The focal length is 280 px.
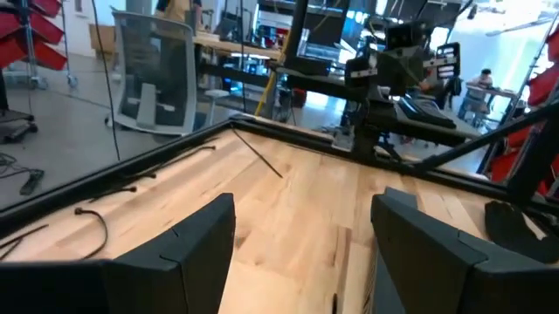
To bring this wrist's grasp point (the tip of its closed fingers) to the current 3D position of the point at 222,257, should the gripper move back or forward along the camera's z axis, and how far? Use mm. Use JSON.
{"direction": "back", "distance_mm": 22}

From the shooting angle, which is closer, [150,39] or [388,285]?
[388,285]

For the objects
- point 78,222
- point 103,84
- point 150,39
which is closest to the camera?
point 78,222

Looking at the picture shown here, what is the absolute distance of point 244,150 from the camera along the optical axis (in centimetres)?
60.4

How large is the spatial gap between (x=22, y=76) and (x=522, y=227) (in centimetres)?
504.9

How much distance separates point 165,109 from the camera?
6.163 ft

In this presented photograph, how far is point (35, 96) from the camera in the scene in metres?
3.200

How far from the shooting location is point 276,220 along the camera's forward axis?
383 mm

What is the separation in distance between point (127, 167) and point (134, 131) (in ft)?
5.933

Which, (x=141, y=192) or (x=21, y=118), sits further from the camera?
(x=21, y=118)

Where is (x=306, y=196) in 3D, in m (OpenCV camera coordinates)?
(0.040, 0.059, 0.462)

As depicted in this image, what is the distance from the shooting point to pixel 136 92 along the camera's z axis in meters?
1.851

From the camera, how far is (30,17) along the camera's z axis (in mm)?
3203

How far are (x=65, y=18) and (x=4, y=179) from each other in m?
2.959

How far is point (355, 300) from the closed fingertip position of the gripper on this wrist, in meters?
0.218

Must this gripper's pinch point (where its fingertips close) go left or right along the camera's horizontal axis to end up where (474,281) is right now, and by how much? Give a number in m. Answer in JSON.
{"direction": "right", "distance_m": 0.030}

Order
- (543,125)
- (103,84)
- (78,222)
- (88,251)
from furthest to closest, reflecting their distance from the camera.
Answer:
(103,84)
(543,125)
(78,222)
(88,251)

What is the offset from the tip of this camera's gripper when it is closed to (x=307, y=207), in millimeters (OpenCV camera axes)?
(30, 52, 321)

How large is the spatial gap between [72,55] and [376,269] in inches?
207.93

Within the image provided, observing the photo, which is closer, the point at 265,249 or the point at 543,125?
the point at 265,249

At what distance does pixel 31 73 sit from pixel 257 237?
4.577 m

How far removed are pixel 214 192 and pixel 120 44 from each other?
179.5 cm

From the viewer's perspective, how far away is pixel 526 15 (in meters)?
3.021

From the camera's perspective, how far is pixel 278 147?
0.662m

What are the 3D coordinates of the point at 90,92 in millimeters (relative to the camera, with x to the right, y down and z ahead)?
(-2449, -864, 3586)

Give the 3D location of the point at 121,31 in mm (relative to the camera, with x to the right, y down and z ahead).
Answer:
(-987, -794, 1729)

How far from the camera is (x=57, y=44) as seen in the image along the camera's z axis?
3.546 meters
